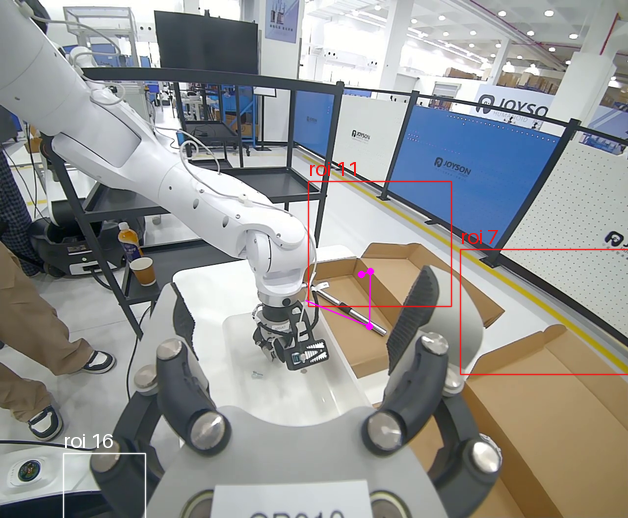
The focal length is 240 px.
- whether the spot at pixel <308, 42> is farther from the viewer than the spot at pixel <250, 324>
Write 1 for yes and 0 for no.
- 1
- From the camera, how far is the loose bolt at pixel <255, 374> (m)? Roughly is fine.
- 0.5 metres.
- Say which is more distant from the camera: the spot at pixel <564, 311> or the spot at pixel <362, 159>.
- The spot at pixel <362, 159>.
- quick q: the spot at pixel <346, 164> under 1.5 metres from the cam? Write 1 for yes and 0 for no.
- 0
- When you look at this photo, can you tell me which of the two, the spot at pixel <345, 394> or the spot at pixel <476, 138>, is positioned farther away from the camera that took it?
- The spot at pixel <476, 138>.
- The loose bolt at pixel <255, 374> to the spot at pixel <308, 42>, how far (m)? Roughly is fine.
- 4.8 metres.
